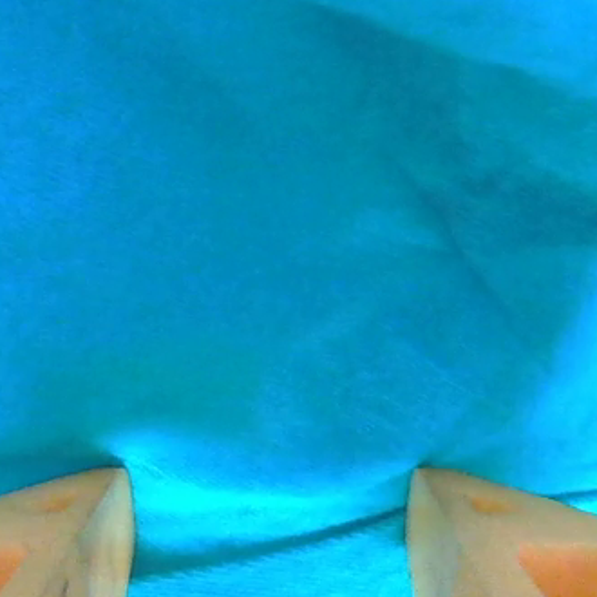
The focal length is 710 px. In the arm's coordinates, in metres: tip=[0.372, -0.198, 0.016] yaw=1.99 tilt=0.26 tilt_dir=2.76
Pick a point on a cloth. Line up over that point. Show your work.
Cloth: pixel (272, 156)
Going straight down, the gripper lands at: (266, 458)
Offset right in the image ≈ -0.001 m
Offset up in the image ≈ 0.042 m
Image right, in the arm's axes = (cos(yaw), sin(yaw)) = (cos(1.99), sin(1.99)) = (-0.407, 0.913)
Image up, in the arm's axes = (-sin(yaw), cos(yaw)) = (-0.913, -0.407)
Move = offset right × image right + offset up × image up = -0.001 × (-0.407, 0.913) + 0.042 × (-0.913, -0.407) = (-0.038, -0.018) m
Goal = tip + move = (0.372, -0.198) + (-0.038, -0.018) = (0.334, -0.216) m
Length of the move = √((-0.038)² + (-0.018)²) = 0.042 m
Already lined up (within 0.02 m)? 0.042 ≥ 0.02, so no
